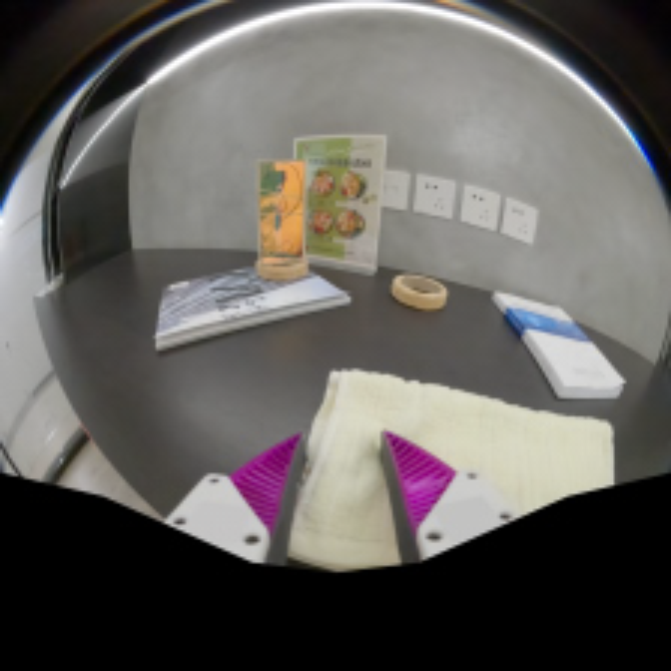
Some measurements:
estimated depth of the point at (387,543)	11 cm
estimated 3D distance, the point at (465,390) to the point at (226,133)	83 cm
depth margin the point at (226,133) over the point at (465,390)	27 cm
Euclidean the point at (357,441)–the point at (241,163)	72 cm
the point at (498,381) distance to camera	27 cm
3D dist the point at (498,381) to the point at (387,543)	24 cm
